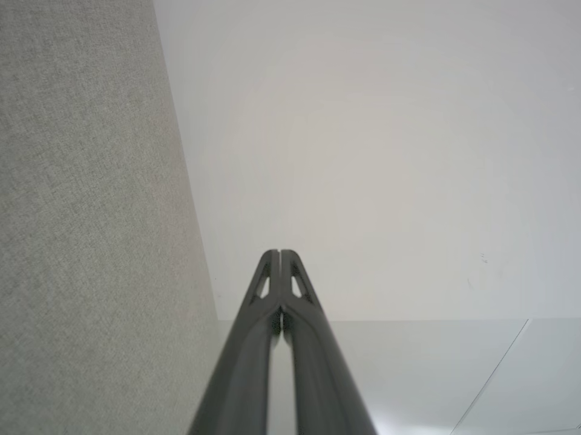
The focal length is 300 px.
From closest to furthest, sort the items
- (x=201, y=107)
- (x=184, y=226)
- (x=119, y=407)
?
1. (x=119, y=407)
2. (x=184, y=226)
3. (x=201, y=107)

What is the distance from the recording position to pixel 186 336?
0.378 m

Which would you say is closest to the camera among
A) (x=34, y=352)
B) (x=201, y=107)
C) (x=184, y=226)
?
(x=34, y=352)

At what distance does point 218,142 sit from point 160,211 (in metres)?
0.305

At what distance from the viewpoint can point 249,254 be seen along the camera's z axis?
71.0 cm

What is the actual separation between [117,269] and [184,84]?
0.406 metres

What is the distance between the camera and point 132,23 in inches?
10.15

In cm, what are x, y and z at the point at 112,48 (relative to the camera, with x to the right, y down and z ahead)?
(-14.0, -13.4, 22.4)

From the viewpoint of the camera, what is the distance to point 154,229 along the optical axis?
291 millimetres

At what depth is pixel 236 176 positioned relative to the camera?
611 millimetres

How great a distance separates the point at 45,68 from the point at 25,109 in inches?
1.21

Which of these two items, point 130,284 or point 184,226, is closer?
point 130,284

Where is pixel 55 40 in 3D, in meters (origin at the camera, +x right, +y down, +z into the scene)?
(-0.141, -0.106, 0.167)

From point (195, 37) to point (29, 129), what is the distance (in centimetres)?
41.4

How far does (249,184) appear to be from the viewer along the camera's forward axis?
616mm

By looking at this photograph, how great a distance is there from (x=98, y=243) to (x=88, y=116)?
8.9 centimetres

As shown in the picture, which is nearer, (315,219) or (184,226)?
(184,226)

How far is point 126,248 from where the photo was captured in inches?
9.52

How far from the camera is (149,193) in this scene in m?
0.281

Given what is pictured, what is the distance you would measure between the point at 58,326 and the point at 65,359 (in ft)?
0.076

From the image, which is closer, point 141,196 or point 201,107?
point 141,196

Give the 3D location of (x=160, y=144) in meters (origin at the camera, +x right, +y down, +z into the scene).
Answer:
(-0.140, -0.079, 0.315)

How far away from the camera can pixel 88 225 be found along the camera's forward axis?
7.71 inches
